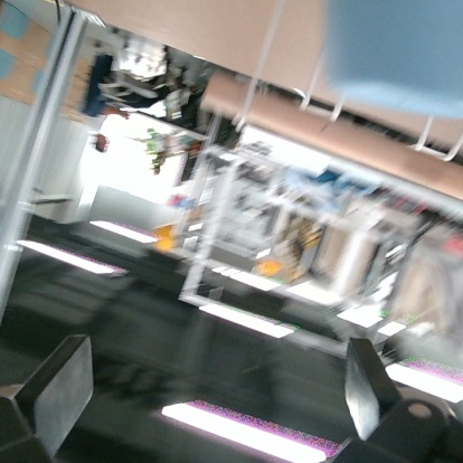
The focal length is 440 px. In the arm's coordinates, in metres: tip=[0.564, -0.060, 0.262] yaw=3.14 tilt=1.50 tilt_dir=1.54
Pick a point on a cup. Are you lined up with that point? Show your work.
Cup: at (438, 16)
Spot straight below the gripper: (344, 4)
Gap right in the image: about 0.030 m
Gap up in the image: about 0.017 m (measured in the arm's xy plane; from this camera angle, the point appears below the landing spot)
Image right, in the arm's axes = (cos(yaw), sin(yaw)) = (cos(3.14), sin(3.14)) = (-1.000, 0.002)
Image up, in the arm's axes = (-sin(yaw), cos(yaw)) = (-0.002, -1.000)
Move = gap right * image right + gap up * image up = 0.030 * (-1.000, 0.002) + 0.017 * (-0.002, -1.000) = (-0.030, -0.017) m
New position = tip + move = (0.564, -0.060) + (-0.030, -0.017) = (0.534, -0.077) m
Length of the move = sqrt((-0.030)^2 + (-0.017)^2) = 0.034 m
Lined up (within 0.02 m)? 0.034 >= 0.02, so no
